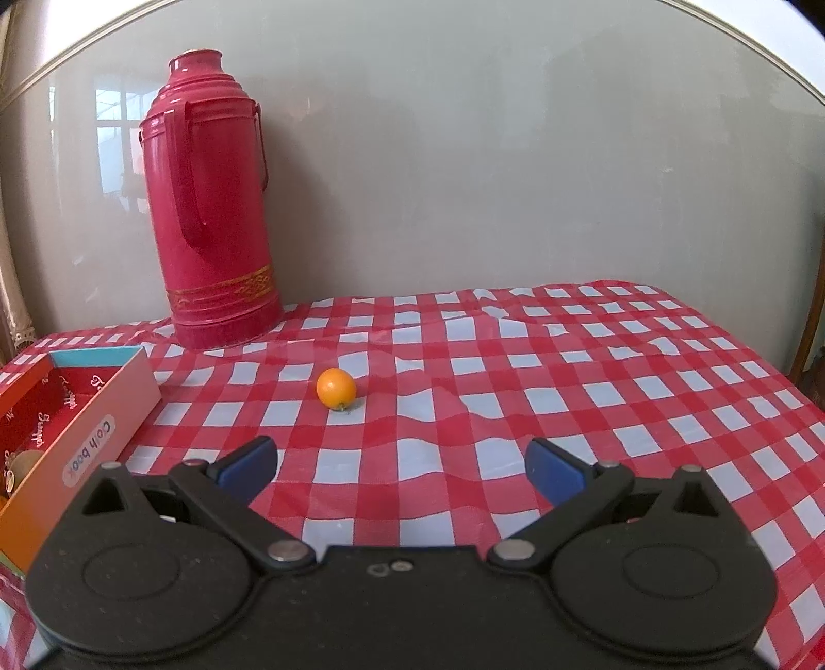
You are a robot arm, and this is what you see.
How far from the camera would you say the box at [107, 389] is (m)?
0.24 metres
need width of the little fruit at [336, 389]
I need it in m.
0.03 metres
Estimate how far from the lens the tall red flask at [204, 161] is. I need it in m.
0.32 metres
